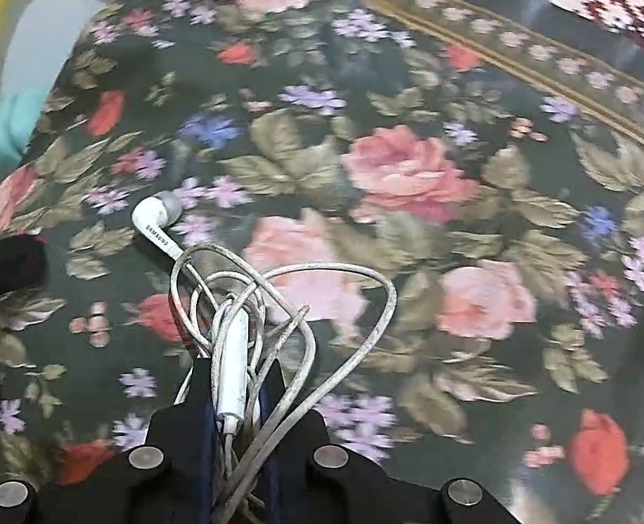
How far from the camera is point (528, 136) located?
187 mm

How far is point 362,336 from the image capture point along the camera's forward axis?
0.150 meters

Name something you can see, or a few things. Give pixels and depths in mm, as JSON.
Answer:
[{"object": "floral bedspread", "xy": [488, 224], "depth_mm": 164}, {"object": "tangled white earphones", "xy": [241, 349], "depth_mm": 111}]

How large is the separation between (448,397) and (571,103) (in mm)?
167

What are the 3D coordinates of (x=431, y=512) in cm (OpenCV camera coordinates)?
(2.2, 4.4, 6.7)

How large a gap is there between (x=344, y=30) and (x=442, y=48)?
0.055 m

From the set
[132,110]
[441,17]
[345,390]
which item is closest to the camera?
[345,390]

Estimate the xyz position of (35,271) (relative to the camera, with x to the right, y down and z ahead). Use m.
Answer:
(-0.103, 0.003, 0.133)

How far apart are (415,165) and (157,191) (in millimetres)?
109

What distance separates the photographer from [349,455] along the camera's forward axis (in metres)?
0.078

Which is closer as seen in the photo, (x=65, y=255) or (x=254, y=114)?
(x=65, y=255)

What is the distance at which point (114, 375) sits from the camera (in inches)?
5.06

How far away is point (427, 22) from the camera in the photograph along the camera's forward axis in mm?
219

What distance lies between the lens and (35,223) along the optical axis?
0.529 ft

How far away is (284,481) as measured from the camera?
0.072 meters

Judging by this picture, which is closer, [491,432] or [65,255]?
[491,432]

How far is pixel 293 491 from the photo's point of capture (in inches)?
2.77

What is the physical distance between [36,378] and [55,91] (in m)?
0.179
